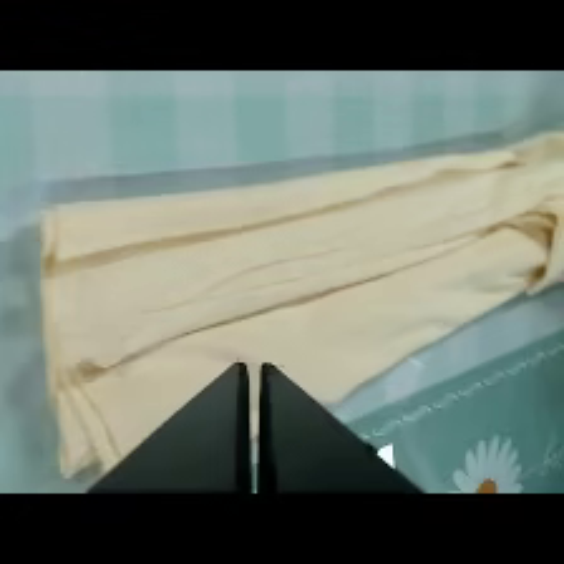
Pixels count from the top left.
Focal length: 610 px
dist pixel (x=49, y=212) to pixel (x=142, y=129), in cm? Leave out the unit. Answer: 6.8
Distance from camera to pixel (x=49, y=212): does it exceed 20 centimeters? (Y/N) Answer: Y
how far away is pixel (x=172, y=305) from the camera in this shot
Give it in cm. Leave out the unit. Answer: 34.4
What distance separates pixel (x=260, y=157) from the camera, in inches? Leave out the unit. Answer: 14.6
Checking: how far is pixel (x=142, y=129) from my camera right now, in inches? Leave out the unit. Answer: 12.8
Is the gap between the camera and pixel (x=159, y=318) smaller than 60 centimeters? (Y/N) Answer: Y
